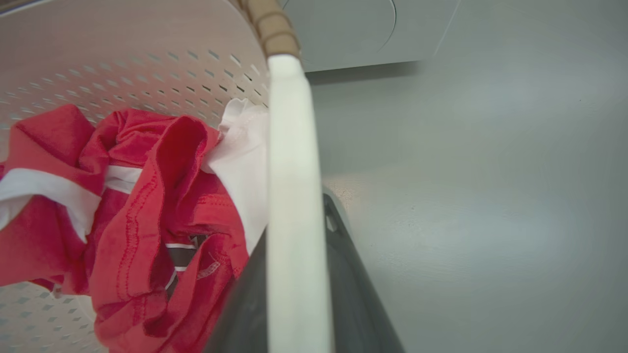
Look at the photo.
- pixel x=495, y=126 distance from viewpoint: 22.6 centimeters
